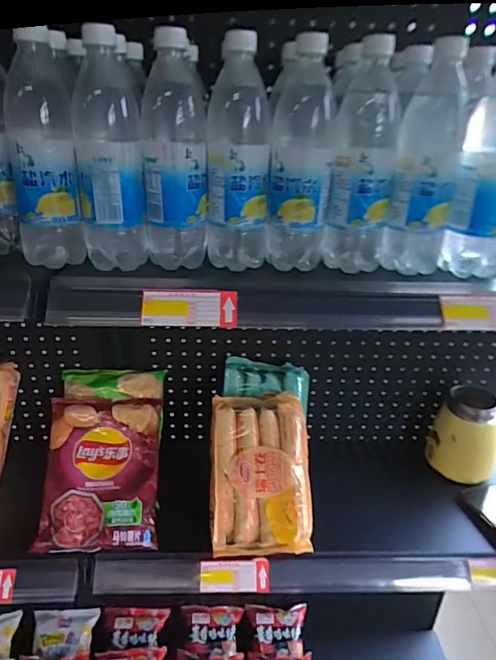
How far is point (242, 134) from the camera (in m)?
0.475
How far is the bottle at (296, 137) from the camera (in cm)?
50.3
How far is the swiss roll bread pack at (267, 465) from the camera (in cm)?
66.7
